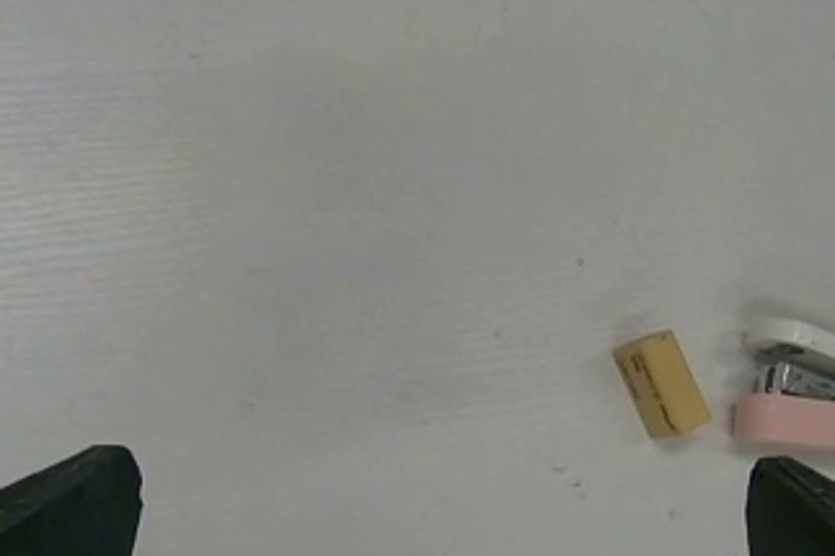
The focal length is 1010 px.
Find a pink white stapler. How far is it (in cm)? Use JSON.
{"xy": [828, 402], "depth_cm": 33.1}
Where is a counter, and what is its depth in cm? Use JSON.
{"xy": [306, 109], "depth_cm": 31.1}
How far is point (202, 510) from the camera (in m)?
0.28
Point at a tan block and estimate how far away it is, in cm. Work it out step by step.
Pixel: (660, 386)
Endpoints: (641, 338), (684, 435)
Apparent span = √((684 - 641)² + (435 - 338)²) = 106 px
True span ≈ 3.3 cm
Distance = focal length · true span / apparent span = 1010 · 3.3 / 106 = 31.4 cm
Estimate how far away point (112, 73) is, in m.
0.29
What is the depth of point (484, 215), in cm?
32.5
